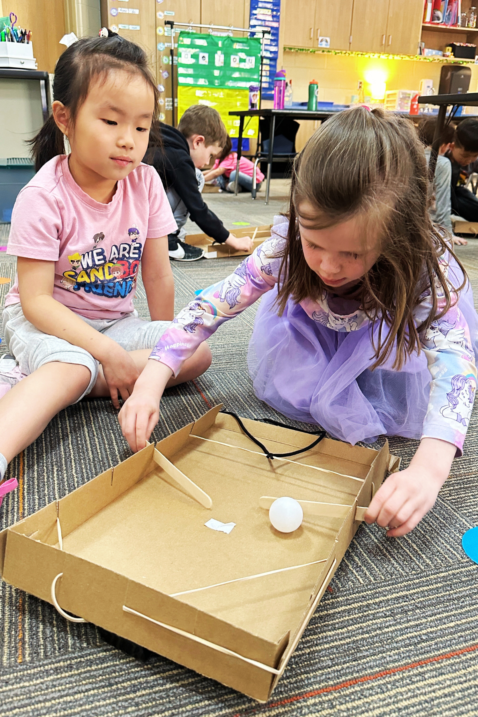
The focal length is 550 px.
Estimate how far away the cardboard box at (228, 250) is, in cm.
210.4
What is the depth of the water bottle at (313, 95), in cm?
337.1
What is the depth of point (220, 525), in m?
0.59
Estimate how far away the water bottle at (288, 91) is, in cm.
467.2
